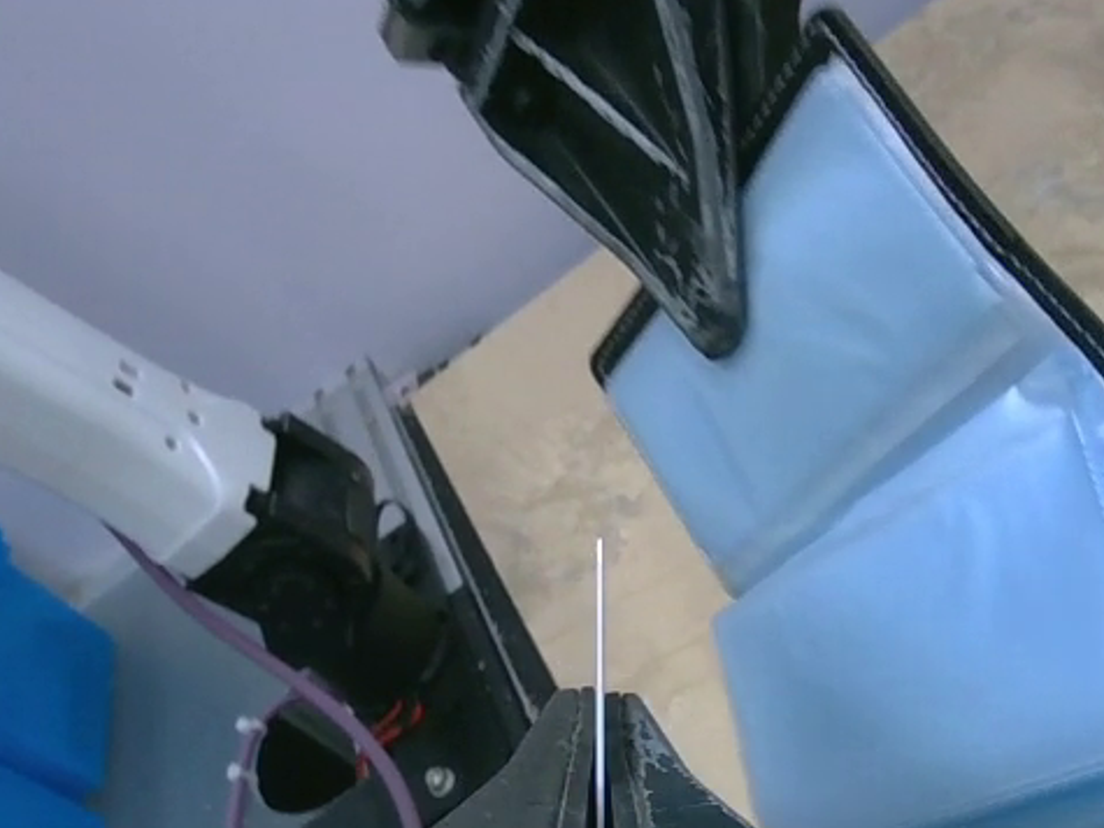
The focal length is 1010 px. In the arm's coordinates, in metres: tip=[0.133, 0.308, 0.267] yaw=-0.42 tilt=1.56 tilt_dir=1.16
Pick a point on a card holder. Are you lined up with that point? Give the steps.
Card holder: pixel (1037, 689)
Going straight down, the gripper lands: below the image
Offset right in the image ≈ 0.058 m
Offset up in the image ≈ 0.008 m
Image right, in the arm's axes = (cos(yaw), sin(yaw)) = (cos(-0.42), sin(-0.42)) = (0.913, -0.408)
Image up, in the arm's axes = (-sin(yaw), cos(yaw)) = (0.408, 0.913)
Move = offset right * image right + offset up * image up = 0.058 * (0.913, -0.408) + 0.008 * (0.408, 0.913) = (0.056, -0.016) m
Goal = tip + move = (0.133, 0.308) + (0.056, -0.016) = (0.189, 0.292) m
Length of the move = sqrt(0.056^2 + (-0.016)^2) = 0.058 m
Lined up (within 0.02 m)? 0.058 >= 0.02, so no
